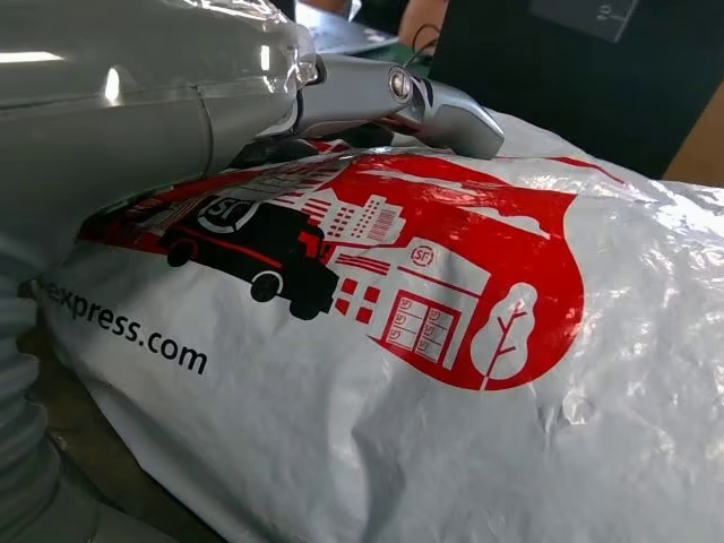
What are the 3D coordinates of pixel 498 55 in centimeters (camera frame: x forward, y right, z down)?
(27.1, 7.6, -12.0)

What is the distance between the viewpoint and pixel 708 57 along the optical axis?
0.744ft

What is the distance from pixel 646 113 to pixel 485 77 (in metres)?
0.087

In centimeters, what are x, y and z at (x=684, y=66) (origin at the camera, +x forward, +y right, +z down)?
(23.2, 15.6, -9.9)

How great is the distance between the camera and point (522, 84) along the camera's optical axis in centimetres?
27.1

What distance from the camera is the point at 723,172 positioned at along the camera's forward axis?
29.8 centimetres

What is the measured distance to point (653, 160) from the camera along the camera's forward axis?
257 mm

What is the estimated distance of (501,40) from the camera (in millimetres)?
266

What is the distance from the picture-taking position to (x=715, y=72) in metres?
0.229

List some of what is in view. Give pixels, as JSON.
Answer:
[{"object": "package", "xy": [569, 375]}]

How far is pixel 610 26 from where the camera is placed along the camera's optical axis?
0.784 feet

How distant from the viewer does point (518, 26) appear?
0.847 feet

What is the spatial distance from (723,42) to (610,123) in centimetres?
5.7

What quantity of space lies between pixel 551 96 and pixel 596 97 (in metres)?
0.023
